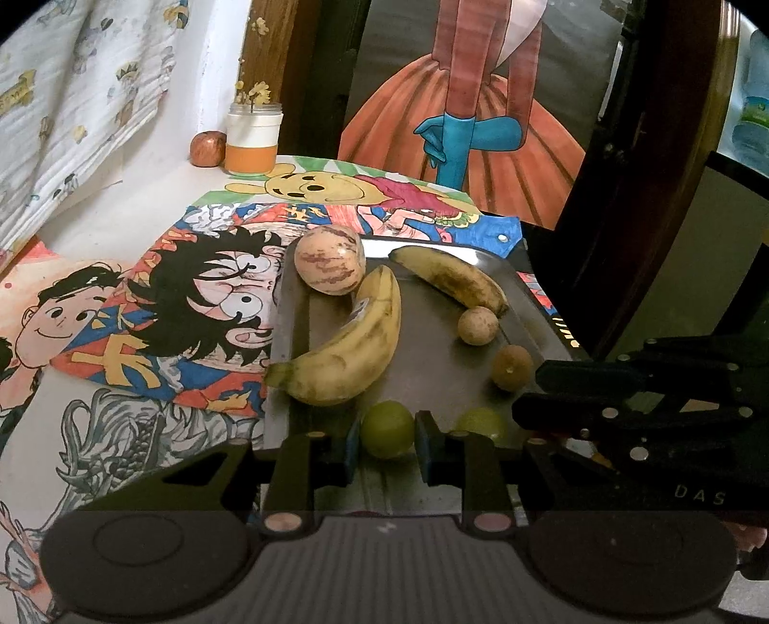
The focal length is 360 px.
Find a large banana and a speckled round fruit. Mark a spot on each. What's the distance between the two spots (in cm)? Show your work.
Large banana: pixel (342, 367), depth ≈ 16.6 cm
Speckled round fruit: pixel (388, 423), depth ≈ 15.0 cm
Offset in the image plane ≈ 3.1 cm
Depth offset = 16.6 - 15.0 = 1.6 cm
Straight-line distance = sqrt(offset in the image plane^2 + depth offset^2) = sqrt(3.1^2 + 1.6^2) = 3.5 cm
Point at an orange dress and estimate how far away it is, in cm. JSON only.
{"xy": [527, 183], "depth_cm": 80.8}
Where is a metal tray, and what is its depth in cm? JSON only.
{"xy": [436, 373], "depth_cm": 22.1}
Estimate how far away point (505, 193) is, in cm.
82.8
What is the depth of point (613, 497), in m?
0.061
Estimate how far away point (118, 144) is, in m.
0.273
